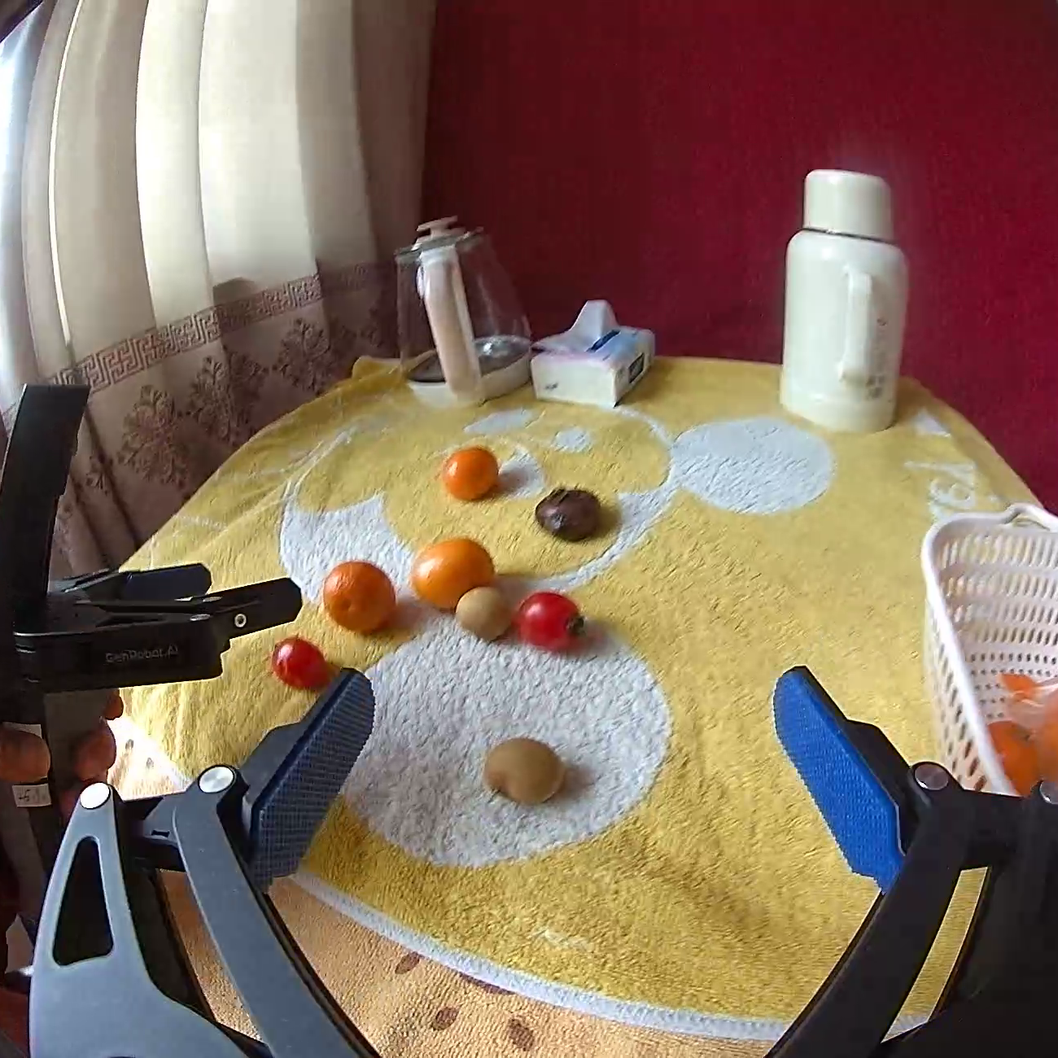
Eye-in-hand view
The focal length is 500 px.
The tomato @ (549, 622) or the brownish round fruit @ (522, 769): which one is nearer the camera? Answer in a sentence.

The tomato @ (549, 622) and the brownish round fruit @ (522, 769) differ in depth, and the closer of them is the brownish round fruit.

Before I pick it up, is the tomato @ (549, 622) wider than 19 millimeters?

Yes

